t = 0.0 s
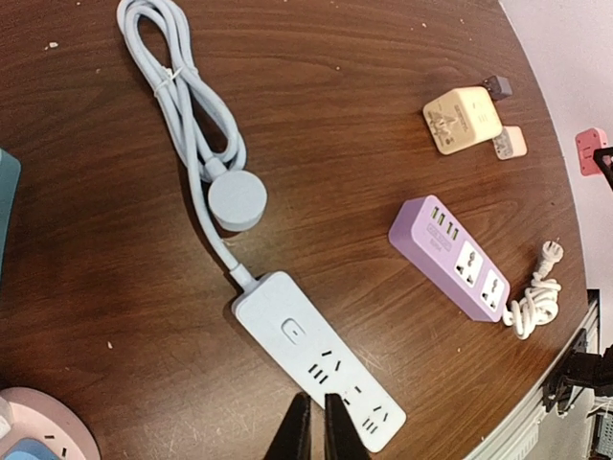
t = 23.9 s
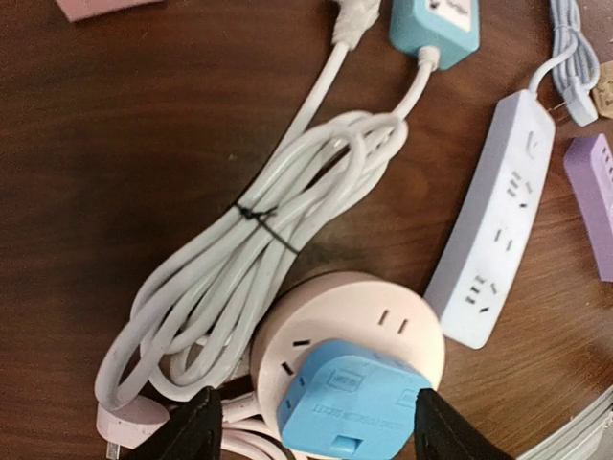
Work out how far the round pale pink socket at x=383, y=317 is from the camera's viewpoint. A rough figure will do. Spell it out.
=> fifteen centimetres
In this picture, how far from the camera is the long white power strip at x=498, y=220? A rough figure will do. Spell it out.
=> seventeen centimetres
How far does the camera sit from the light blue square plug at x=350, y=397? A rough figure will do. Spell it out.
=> twelve centimetres
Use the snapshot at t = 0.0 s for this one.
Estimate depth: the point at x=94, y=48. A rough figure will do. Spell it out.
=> eighteen centimetres
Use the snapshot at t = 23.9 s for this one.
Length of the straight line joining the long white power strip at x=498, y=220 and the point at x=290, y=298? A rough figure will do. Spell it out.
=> thirteen centimetres
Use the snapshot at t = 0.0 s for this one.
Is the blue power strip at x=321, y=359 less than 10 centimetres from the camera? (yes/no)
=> no
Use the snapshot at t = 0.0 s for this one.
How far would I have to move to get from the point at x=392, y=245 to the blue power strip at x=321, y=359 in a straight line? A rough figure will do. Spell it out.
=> twelve centimetres
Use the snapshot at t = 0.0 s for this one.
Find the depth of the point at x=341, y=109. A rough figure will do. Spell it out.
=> twenty-seven centimetres
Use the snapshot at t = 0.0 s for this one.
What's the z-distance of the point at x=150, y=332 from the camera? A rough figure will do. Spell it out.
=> nineteen centimetres
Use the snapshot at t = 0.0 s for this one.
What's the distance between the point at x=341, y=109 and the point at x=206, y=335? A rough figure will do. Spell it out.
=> twenty-two centimetres
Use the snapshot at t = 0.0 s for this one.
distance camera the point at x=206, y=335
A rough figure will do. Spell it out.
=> twenty-one centimetres
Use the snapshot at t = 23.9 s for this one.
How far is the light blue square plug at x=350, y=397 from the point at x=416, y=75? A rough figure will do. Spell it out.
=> eighteen centimetres
